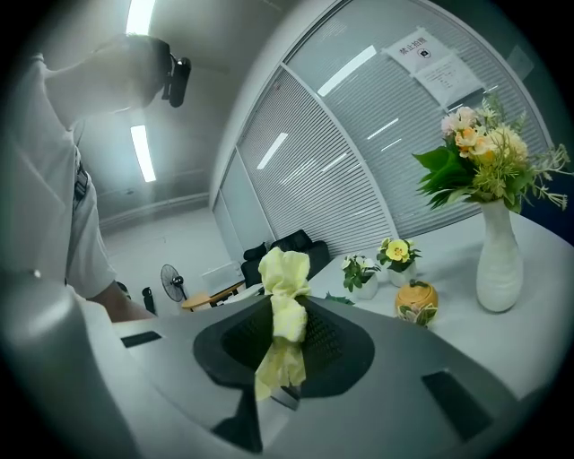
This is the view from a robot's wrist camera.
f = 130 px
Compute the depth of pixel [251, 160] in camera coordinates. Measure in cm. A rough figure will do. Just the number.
149

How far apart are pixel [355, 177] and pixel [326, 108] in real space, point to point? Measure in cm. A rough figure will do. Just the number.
51

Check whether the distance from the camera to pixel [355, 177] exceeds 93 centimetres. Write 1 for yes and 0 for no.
0

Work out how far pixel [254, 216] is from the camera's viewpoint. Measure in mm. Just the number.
1757

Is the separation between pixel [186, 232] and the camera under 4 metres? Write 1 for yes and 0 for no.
1

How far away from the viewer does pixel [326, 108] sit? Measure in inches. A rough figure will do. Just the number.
27

